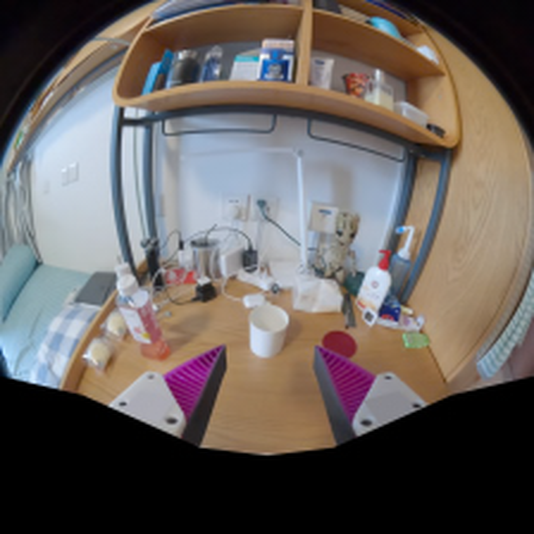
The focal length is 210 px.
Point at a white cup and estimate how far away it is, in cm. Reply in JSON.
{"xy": [270, 323], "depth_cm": 43.2}
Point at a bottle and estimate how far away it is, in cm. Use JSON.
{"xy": [134, 303], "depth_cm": 29.2}
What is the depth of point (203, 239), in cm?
57.9
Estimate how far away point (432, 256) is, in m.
0.455
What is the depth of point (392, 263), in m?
0.546
